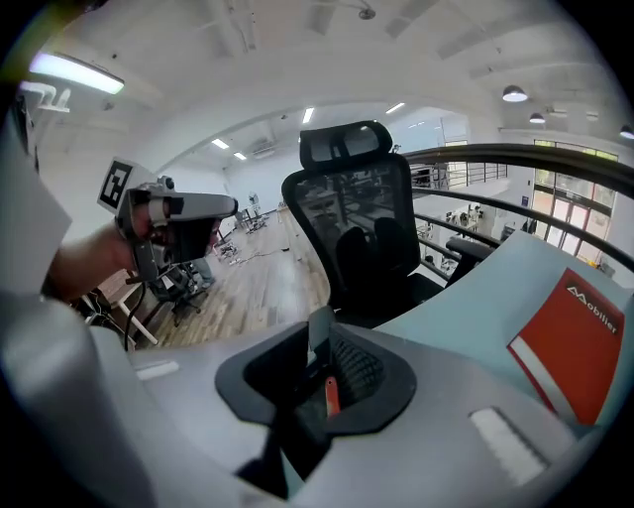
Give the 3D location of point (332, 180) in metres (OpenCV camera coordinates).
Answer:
(0.040, -0.246, 0.500)

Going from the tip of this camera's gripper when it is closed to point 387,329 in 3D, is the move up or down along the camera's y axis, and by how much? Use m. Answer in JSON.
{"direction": "down", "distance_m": 0.078}

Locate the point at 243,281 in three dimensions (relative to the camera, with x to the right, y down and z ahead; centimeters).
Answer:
(-112.7, 45.7, 200.4)

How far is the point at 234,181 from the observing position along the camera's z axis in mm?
4554

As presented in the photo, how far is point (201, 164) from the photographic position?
145.46 inches

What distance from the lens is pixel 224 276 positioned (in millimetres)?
2301

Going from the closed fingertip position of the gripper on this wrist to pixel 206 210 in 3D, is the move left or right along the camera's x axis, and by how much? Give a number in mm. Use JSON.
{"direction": "left", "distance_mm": 122}

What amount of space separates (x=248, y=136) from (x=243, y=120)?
107.81 inches

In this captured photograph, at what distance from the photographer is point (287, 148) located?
179.94 inches

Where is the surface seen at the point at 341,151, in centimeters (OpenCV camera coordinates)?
(7.3, -35.5, 48.2)

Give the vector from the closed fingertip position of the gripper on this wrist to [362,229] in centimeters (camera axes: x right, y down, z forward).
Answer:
(16.2, -12.9, 44.2)

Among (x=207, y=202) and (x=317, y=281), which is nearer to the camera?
(x=207, y=202)

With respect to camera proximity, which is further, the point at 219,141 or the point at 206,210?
the point at 219,141

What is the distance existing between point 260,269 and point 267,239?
139.1cm

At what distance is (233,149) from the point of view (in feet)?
12.882

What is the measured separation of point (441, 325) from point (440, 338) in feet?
0.077

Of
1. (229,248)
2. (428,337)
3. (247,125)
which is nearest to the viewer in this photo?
(428,337)

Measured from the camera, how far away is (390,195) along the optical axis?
545 mm

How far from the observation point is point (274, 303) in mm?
1451

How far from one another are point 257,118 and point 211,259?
3281 millimetres

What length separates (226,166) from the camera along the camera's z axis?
173.46 inches

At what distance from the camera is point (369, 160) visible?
1.656 ft

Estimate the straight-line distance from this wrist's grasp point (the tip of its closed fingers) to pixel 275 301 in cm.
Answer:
152.5

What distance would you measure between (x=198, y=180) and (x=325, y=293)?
16.302 ft

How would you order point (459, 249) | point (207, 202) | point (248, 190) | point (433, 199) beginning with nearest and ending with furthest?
point (207, 202)
point (459, 249)
point (433, 199)
point (248, 190)

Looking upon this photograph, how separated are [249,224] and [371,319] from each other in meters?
5.353

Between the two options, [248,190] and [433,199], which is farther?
[248,190]
